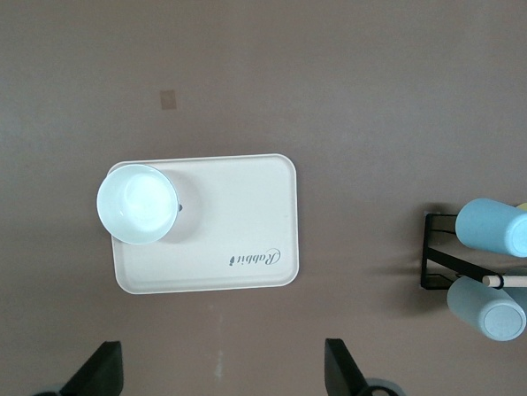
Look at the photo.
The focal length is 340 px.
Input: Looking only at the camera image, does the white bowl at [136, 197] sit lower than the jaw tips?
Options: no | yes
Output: no
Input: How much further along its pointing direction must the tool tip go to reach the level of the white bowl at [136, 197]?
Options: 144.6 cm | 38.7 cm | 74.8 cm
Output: 38.7 cm
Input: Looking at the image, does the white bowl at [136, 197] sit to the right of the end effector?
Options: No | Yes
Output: No
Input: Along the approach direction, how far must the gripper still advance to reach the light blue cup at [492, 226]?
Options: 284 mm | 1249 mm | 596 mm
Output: 284 mm
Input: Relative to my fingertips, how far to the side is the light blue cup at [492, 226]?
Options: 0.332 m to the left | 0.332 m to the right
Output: 0.332 m to the right
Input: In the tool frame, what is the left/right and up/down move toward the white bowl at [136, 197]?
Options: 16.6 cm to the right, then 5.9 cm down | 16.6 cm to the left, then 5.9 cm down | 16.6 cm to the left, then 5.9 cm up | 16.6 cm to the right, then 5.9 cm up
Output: 16.6 cm to the left, then 5.9 cm up
